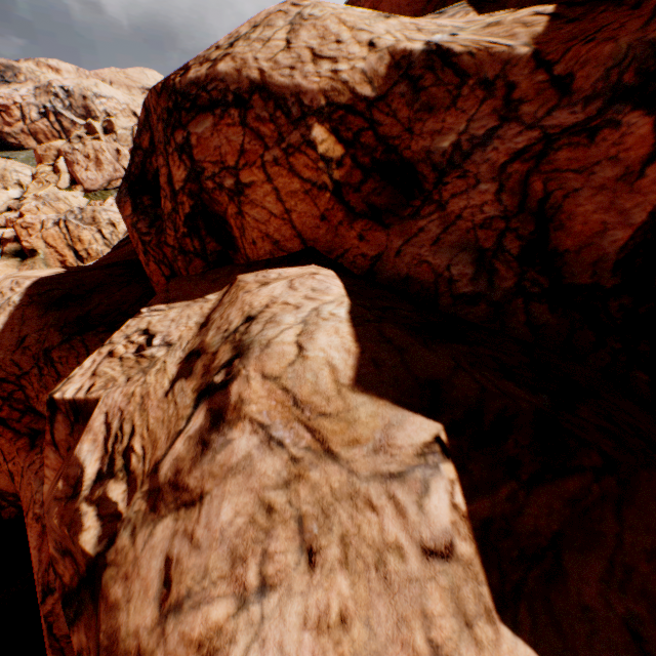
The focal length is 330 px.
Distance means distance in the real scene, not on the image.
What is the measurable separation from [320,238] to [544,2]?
8.86 meters

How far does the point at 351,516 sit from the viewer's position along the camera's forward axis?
3953 millimetres

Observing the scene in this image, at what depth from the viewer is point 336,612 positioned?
345 cm

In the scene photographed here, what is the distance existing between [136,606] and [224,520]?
4.68 feet

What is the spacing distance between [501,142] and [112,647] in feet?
34.5

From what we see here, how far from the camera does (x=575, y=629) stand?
316cm

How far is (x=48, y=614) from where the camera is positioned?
10.6 meters

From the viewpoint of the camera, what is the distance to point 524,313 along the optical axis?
6820 mm

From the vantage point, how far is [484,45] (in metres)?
7.33

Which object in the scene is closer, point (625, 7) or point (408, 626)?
point (408, 626)

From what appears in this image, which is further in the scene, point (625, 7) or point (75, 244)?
point (75, 244)

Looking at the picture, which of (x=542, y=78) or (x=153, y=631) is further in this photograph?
(x=542, y=78)

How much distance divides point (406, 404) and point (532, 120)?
6.71m

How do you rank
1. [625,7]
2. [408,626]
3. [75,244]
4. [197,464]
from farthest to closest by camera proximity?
1. [75,244]
2. [625,7]
3. [197,464]
4. [408,626]

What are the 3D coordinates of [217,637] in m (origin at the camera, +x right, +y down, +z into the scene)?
(-1.17, 3.28, 3.48)

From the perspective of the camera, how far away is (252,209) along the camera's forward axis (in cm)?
909

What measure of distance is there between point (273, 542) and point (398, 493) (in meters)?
1.61

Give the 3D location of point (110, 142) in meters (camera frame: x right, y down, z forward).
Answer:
(-32.58, -27.67, 49.06)

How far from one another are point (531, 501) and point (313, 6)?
40.4 feet

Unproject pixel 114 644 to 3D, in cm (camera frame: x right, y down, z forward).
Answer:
(-253, 374, 388)

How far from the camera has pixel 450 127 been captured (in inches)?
297

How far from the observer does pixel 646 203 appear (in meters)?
5.82

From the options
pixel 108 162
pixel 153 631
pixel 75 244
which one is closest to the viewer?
pixel 153 631
